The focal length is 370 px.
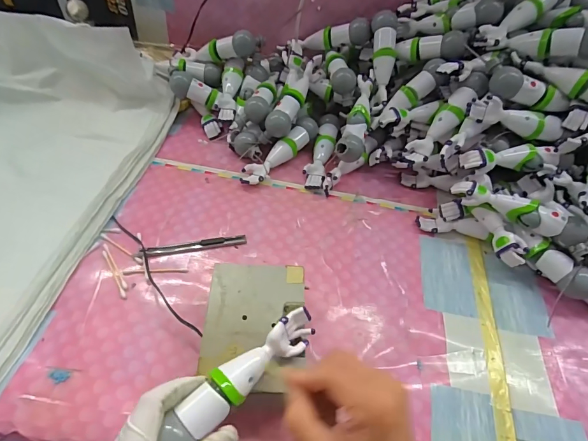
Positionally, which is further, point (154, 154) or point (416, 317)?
point (154, 154)

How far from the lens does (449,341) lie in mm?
389

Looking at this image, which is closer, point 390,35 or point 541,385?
point 541,385

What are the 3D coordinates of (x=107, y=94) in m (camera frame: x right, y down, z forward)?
(-0.296, -0.200, 0.585)

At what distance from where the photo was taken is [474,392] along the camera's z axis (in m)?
0.353

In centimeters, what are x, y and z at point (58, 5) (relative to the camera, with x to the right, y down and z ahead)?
(-42.0, -38.2, 65.7)

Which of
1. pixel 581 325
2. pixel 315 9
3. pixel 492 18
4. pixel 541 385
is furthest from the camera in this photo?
pixel 315 9

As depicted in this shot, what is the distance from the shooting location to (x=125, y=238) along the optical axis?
0.440 metres

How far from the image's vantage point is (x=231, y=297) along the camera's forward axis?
1.133 feet

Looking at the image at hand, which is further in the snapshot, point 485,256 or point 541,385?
point 485,256

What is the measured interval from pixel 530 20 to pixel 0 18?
0.772m

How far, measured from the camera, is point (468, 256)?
0.465 metres

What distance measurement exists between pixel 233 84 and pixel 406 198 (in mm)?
319

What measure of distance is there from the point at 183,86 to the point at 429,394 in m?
0.525

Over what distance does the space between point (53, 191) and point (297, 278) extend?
0.337 m

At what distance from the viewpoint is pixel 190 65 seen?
1.966 ft

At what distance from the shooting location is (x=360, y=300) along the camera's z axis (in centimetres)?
41.4

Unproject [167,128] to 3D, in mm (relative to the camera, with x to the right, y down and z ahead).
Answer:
(-195, -142, 568)

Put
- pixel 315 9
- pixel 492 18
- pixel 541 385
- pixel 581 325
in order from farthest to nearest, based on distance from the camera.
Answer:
pixel 315 9, pixel 492 18, pixel 581 325, pixel 541 385

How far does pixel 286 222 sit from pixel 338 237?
0.071 meters

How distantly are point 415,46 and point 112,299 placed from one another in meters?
0.511

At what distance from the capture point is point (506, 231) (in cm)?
43.2

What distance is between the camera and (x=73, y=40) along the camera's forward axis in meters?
0.555
